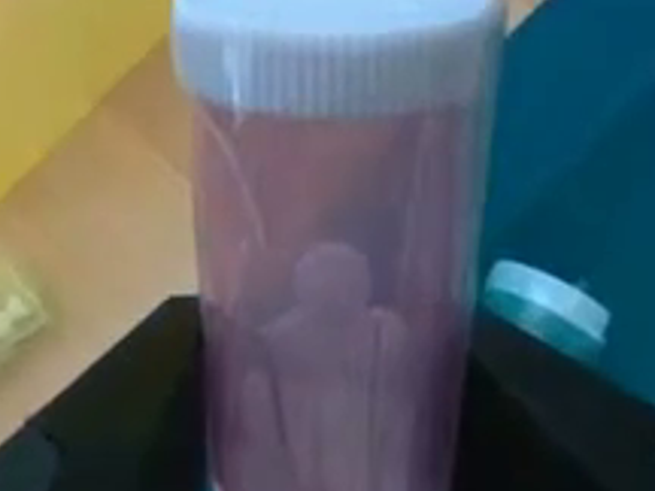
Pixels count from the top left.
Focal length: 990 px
Estimate how far from the lens the pink translucent medicine bottle @ 335,274 is. Measure in centimeters. Round it. Leave out the unit.
=> 8
Estimate how far from the lens pixel 322,347 is. Measure in centimeters. Round it. Leave out the unit.
=> 9
Estimate how far from the lens the pale teal cap @ 550,304 is. Measure in centimeters. Round it. Leave out the unit.
=> 21
